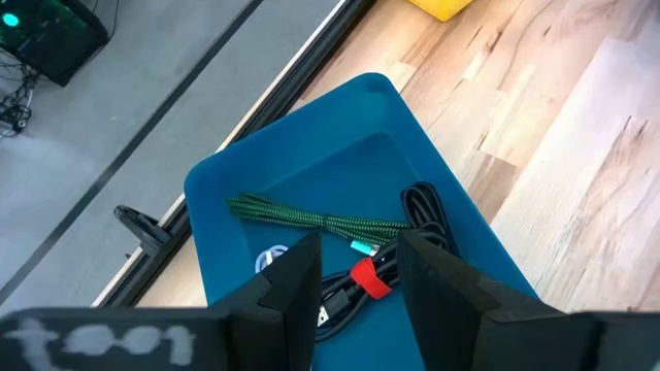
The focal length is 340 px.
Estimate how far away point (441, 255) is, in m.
0.085
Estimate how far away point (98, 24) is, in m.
2.108
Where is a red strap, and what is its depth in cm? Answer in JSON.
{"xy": [363, 272], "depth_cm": 23.4}
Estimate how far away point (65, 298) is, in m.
1.405
